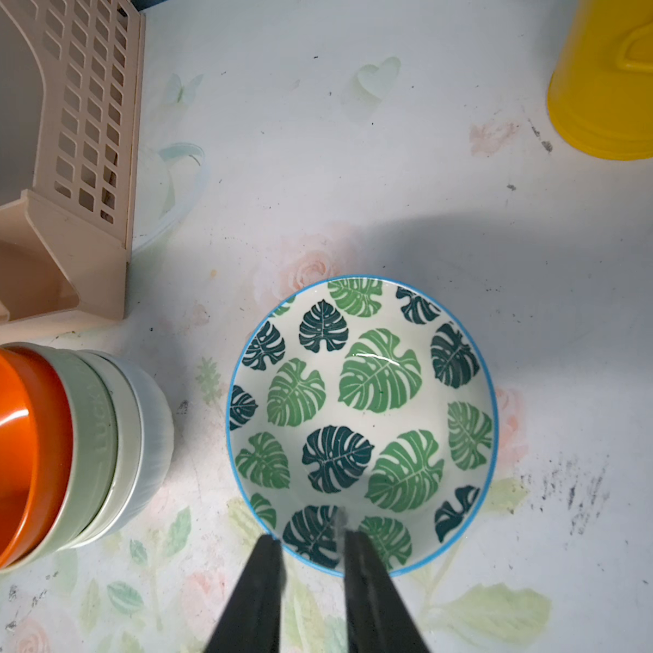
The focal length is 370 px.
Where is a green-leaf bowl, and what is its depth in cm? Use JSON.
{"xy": [361, 409], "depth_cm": 21.4}
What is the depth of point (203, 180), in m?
0.34
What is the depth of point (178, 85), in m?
0.37
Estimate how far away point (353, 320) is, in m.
0.20
